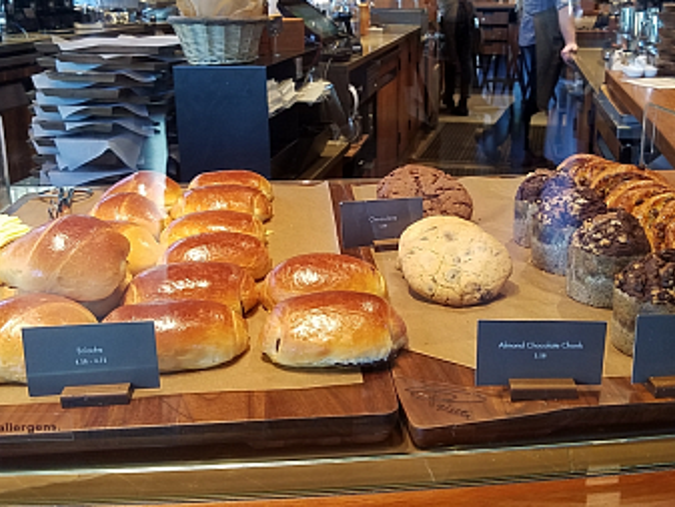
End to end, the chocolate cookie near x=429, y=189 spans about 98 millimetres.
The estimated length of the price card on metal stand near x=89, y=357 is 93 millimetres.
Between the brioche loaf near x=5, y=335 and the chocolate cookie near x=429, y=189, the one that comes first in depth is the brioche loaf.
